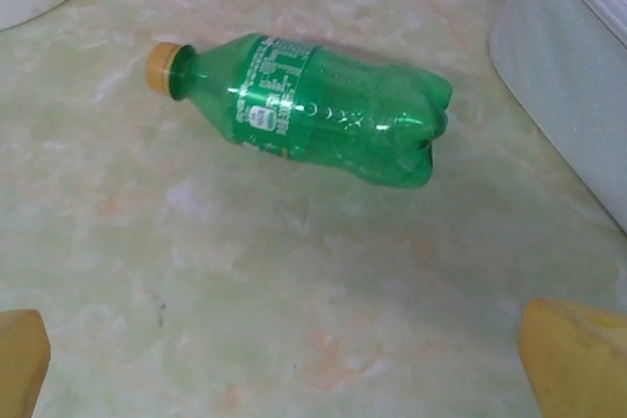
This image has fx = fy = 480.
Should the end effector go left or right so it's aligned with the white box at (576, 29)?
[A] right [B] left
[A]
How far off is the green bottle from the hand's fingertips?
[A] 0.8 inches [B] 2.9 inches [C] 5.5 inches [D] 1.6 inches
[C]
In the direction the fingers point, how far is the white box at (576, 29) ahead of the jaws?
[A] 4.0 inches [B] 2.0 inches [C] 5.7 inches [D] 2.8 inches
[C]
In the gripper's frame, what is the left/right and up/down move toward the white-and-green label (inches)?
0.0 inches to the left and 0.5 inches up
